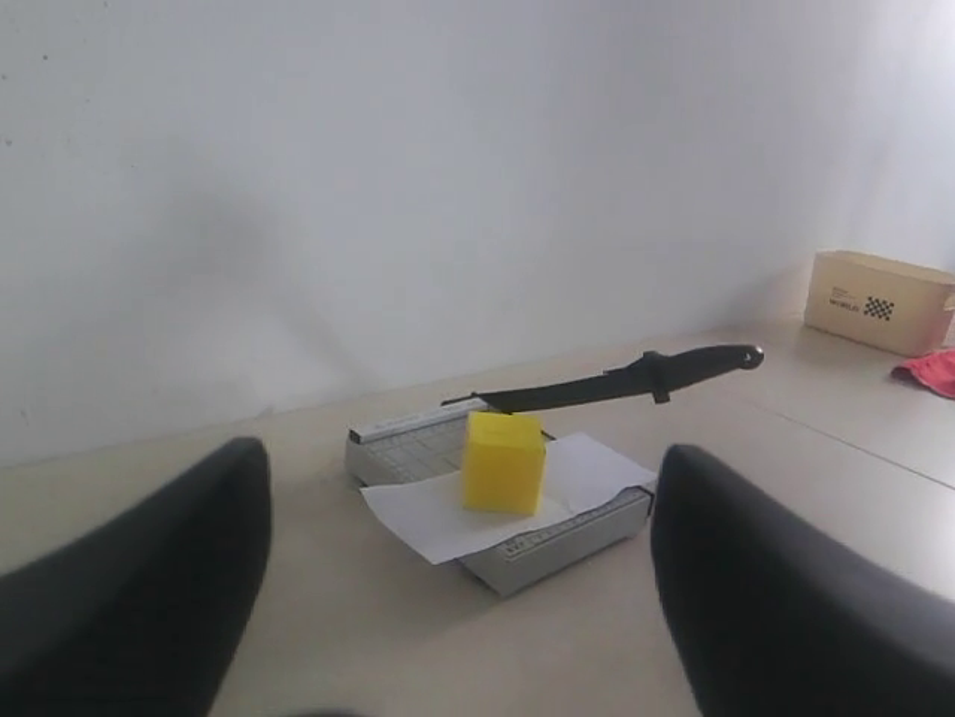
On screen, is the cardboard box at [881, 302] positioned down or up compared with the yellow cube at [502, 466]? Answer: up
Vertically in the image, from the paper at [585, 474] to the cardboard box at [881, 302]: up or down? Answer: up
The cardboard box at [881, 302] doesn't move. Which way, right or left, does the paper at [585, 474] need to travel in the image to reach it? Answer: right
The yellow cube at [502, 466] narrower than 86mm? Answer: yes
